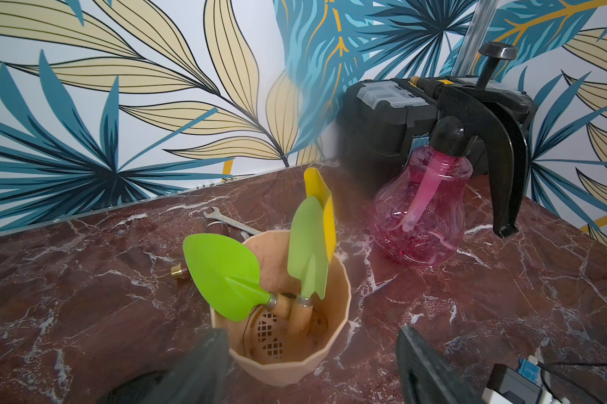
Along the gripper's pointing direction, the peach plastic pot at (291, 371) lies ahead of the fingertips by 5.4 centimeters.
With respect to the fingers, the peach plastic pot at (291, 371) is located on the left.
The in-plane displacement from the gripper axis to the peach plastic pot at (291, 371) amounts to 1.6 centimeters to the left and 12.0 centimeters down.
